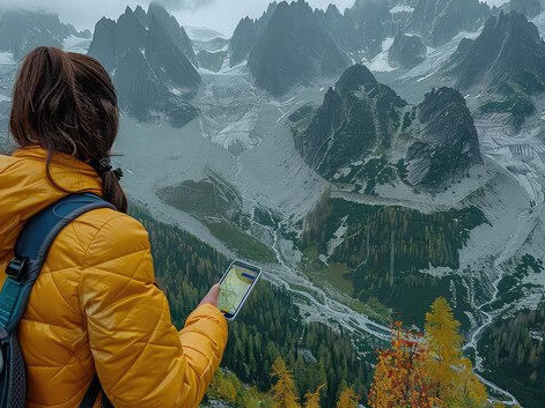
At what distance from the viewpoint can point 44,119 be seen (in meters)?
3.22

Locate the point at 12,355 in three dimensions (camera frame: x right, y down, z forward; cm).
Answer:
(-174, 101, 264)

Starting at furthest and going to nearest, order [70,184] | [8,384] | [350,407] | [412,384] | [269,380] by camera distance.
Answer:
[269,380], [350,407], [412,384], [70,184], [8,384]

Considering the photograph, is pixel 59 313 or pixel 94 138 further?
pixel 94 138

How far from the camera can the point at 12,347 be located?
2664mm

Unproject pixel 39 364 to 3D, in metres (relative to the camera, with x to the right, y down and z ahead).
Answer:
(-1.70, 1.17, 2.87)

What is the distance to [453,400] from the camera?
2645 cm

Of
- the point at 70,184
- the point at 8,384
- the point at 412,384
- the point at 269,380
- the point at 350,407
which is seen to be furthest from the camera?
the point at 269,380

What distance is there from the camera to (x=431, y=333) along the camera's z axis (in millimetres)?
32602

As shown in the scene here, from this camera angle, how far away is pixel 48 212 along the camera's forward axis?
9.56 ft

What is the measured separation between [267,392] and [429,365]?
42.5 meters

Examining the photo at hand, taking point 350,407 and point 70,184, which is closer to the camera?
point 70,184

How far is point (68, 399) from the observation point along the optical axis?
298 centimetres

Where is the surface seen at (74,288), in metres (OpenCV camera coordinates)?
(-1.41, 0.60, 2.79)

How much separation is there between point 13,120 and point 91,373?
7.25 ft

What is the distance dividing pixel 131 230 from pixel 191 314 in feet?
6.27

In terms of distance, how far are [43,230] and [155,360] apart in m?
1.28

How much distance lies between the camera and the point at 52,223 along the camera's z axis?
2854 millimetres

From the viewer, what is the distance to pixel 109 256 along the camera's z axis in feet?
9.17

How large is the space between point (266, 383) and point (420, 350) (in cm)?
5014

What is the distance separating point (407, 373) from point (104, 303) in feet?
74.4

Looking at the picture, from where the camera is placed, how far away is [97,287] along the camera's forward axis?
275 cm

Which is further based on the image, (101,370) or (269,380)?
(269,380)
